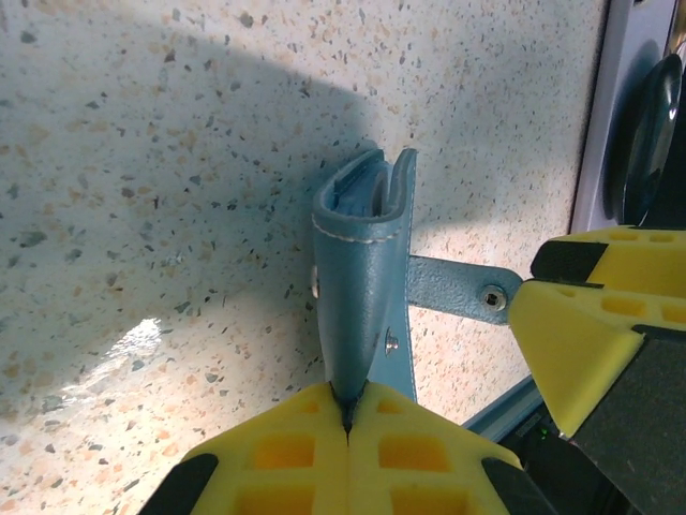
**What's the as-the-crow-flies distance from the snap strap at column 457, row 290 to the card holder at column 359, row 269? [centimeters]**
7.6 cm

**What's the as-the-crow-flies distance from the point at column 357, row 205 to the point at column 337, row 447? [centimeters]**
6.7 cm

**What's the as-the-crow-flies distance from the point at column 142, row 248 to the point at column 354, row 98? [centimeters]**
8.0 cm

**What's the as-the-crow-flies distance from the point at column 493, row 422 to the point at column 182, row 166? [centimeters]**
30.2 cm

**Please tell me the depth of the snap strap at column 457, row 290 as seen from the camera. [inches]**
5.5 in

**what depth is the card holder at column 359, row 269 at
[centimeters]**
7.4 cm

